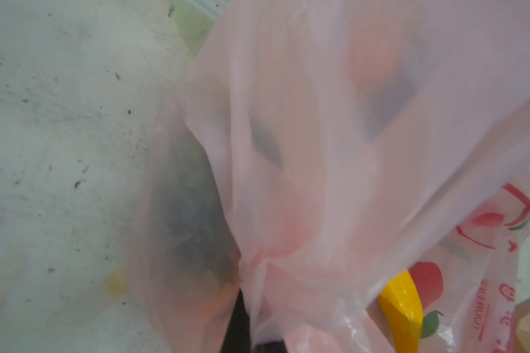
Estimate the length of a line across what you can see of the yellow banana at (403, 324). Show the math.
Real span ≈ 2.5 cm
Opposite edges: (391, 329), (422, 317)
Span in pixels = √((422 − 391)² + (329 − 317)²) = 33 px
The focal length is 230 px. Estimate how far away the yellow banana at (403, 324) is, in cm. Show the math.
Depth = focal length × real span / span in pixels = 230 × 2.5 / 33 = 17.4 cm
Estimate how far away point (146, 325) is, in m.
0.115
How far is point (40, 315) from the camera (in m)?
0.098
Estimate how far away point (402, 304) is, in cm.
17.7
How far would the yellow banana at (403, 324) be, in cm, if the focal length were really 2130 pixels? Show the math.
Depth = focal length × real span / span in pixels = 2130 × 2.5 / 33 = 161.4 cm
